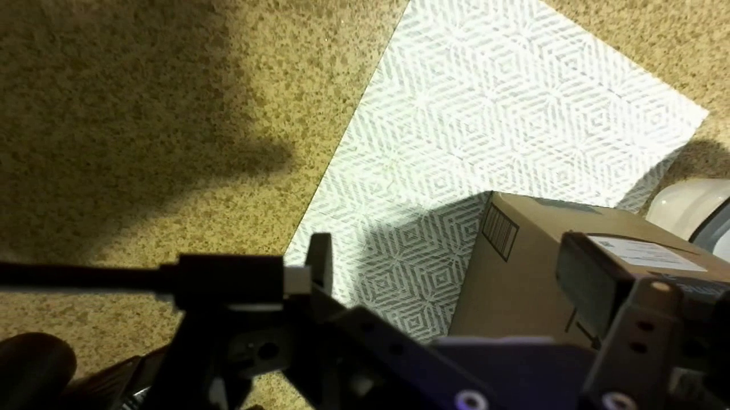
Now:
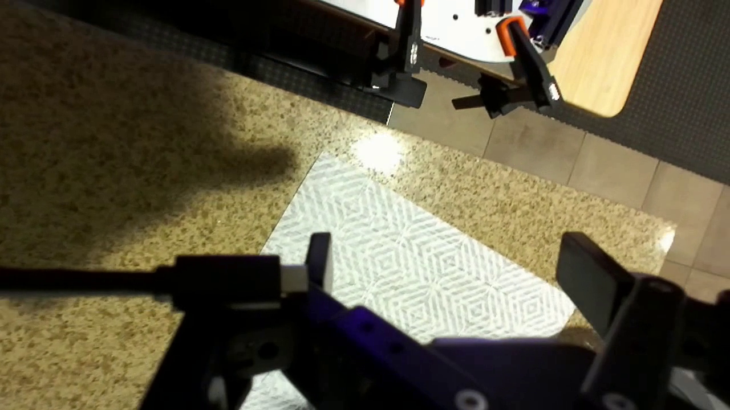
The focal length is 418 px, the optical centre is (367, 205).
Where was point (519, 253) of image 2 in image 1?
[645, 55]
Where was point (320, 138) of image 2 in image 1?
out of view
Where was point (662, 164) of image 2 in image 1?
out of view
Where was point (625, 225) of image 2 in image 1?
out of view
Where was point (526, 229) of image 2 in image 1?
[655, 26]
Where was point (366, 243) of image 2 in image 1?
[485, 44]
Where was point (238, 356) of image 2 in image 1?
on the gripper
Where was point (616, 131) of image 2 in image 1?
out of view
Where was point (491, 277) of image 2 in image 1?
[614, 83]
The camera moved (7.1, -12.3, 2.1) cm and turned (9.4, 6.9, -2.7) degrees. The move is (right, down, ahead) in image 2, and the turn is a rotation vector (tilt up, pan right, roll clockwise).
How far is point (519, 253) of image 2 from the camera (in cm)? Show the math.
Match in image 1: (645, 55)
Lens distortion: small
With the camera's turn undone = (645, 55) rotated by (-9.4, -6.9, 2.7) degrees = (573, 147)
Parallax in y = 147 − 253 = -106 px
Pixels from centre = 147 − 205 = -58 px
Depth = (focal length × move down − pixels from centre × move ahead) ÷ parallax = (418 × (-12.3) − (-58) × 2.1) ÷ (-106) = (-5141.4 − (-121.8)) ÷ (-106) = -5019.6 ÷ (-106) = 47.4 cm
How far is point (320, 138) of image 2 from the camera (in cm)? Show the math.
Match in image 1: out of view, so can't triangulate
Depth by eye ≈ 39.5 cm
